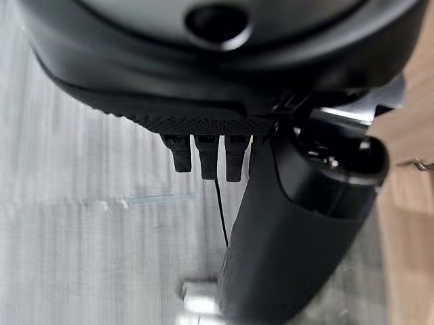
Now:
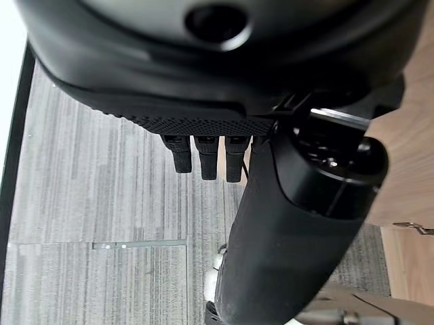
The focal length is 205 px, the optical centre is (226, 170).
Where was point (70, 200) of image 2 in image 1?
[53, 157]
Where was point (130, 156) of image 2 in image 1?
hidden
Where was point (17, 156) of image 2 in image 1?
out of view
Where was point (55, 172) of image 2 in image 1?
[30, 126]
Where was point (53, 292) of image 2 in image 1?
[39, 260]
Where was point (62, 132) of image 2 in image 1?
[36, 79]
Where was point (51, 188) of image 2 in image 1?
[26, 144]
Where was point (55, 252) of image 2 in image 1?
[37, 216]
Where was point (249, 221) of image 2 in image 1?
on the gripper
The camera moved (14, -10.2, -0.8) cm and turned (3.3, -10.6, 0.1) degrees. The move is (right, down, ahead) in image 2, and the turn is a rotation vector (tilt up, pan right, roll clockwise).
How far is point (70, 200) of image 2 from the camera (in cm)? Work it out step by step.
Match in image 1: (53, 157)
Lens distortion: small
Without the rotation = (53, 157) rotated by (-3.3, 10.6, -0.1) degrees = (110, 170)
Shift in x = 110 - 70 = 40 px
Pixels from centre = 110 - 226 = -116 px
Depth = (focal length · move right - pixels from centre · move ahead) / shift = (205 · 14 - (-116) · (-0.8)) / 40 = (2870 - 92.8) / 40 = 2777.2 / 40 = 69.4 cm
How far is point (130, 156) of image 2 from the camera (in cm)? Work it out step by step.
Match in image 1: hidden, so can't triangulate
Depth by eye ≈ 69.9 cm
